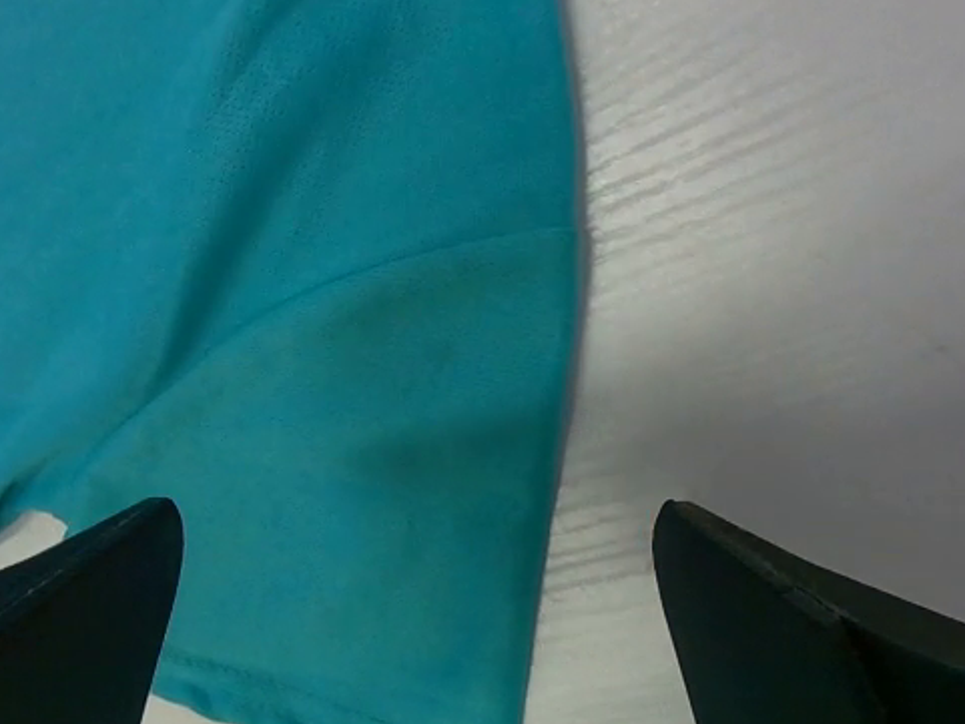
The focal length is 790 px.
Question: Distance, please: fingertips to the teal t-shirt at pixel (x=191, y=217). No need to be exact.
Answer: ~91 mm

